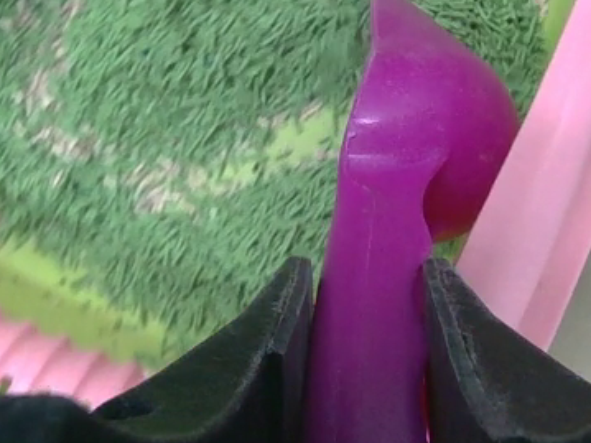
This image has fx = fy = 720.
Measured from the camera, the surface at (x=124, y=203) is 0.29 m away.
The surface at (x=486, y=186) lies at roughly 0.17 m from the camera.
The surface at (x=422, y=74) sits 0.18 m from the camera.
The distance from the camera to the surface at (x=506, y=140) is 0.18 m.
